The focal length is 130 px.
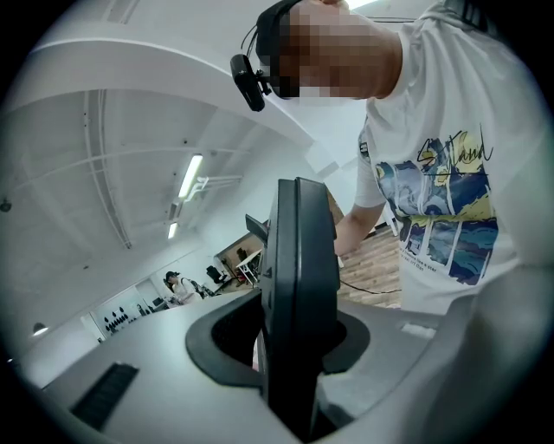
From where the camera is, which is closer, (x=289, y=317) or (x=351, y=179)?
(x=289, y=317)

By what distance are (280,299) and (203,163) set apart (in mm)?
3326

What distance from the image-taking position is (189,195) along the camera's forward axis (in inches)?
106.79

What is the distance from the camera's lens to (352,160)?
6.961 ft

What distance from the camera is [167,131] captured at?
154.6 centimetres

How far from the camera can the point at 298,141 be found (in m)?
2.047

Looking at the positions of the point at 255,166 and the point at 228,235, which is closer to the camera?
the point at 255,166

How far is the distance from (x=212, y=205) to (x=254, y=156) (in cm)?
238.6

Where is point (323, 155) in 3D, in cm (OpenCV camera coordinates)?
(91.4, -122.2, 226.7)

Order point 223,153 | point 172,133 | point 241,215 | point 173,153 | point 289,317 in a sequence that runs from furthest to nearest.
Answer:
point 241,215 → point 223,153 → point 173,153 → point 172,133 → point 289,317

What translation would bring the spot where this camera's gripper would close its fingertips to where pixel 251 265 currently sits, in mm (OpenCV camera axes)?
(-742, 1365, 3774)

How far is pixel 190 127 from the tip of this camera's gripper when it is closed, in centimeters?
276.5

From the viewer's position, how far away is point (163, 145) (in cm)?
169.7

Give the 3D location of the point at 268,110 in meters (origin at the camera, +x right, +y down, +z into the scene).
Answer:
(-0.063, -1.070, 1.064)

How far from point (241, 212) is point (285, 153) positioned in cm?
214.1

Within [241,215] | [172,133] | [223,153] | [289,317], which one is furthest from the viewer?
[241,215]

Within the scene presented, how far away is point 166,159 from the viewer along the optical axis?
83.76 inches

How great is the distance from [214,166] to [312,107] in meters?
2.553

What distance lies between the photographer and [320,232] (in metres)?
0.072

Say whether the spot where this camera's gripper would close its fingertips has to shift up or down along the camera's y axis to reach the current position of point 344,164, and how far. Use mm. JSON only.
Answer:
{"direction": "up", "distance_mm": 1089}

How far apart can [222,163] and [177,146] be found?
1.208m

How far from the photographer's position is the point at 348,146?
201.1 centimetres

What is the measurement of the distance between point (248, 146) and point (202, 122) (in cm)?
131.3

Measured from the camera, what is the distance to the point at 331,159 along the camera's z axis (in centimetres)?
223.8

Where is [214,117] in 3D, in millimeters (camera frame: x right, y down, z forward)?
(-1066, -1791, 1824)

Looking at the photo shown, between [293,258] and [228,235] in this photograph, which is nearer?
[293,258]

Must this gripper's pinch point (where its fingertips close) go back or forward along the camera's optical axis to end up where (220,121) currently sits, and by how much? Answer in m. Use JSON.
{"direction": "forward", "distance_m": 1.868}
